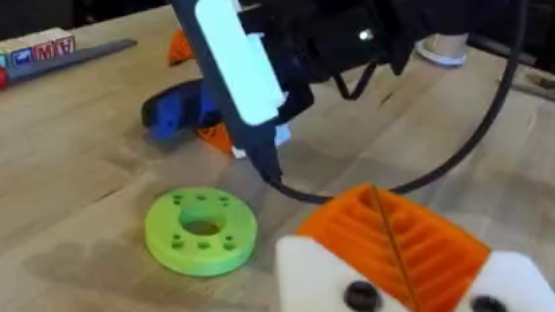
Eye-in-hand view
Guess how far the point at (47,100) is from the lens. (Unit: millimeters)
Around 529 millimeters
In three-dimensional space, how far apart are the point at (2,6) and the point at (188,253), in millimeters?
Around 3172 millimeters
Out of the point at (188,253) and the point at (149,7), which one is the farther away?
The point at (149,7)
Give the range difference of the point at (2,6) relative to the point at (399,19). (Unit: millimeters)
Around 2562 millimeters
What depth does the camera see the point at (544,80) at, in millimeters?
Around 817 millimeters
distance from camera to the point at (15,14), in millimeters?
Around 2850 millimeters
